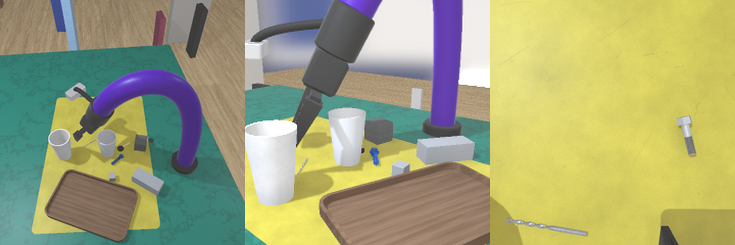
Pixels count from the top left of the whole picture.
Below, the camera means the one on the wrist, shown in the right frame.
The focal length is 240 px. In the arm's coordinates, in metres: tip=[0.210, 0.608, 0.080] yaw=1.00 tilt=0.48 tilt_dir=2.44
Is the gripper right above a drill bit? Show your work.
Drill bit: at (548, 227)
Spot straight below the gripper: (566, 204)
Offset right in the picture ≈ -0.011 m
Offset up in the picture ≈ -0.016 m
Picture right, in the arm's axes = (cos(yaw), sin(yaw)) = (cos(1.00), sin(1.00)) = (0.540, 0.841)
Picture up, in the arm's axes = (-sin(yaw), cos(yaw)) = (-0.841, 0.540)
Move = offset right × picture right + offset up × picture up = -0.011 × (0.540, 0.841) + (-0.016) × (-0.841, 0.540) = (0.008, -0.018) m
New position = tip + move = (0.210, 0.608) + (0.008, -0.018) = (0.218, 0.590) m
Distance to move = √(0.008² + (-0.018)²) = 0.01970 m
Lined up (within 0.02 m)? 0.01970 < 0.02, so yes
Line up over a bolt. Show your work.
Bolt: at (686, 133)
Spot straight below the gripper: (566, 204)
Offset right in the picture ≈ 0.087 m
Offset up in the picture ≈ 0.053 m
Picture right, in the arm's axes = (cos(yaw), sin(yaw)) = (cos(1.00), sin(1.00)) = (0.540, 0.841)
Picture up, in the arm's axes = (-sin(yaw), cos(yaw)) = (-0.841, 0.540)
Move = offset right × picture right + offset up × picture up = 0.087 × (0.540, 0.841) + 0.053 × (-0.841, 0.540) = (0.002, 0.102) m
New position = tip + move = (0.210, 0.608) + (0.002, 0.102) = (0.212, 0.710) m
Distance to move = √(0.002² + 0.102²) = 0.102 m
Lined up before the move (within 0.02 m)? 0.102 ≥ 0.02, so no
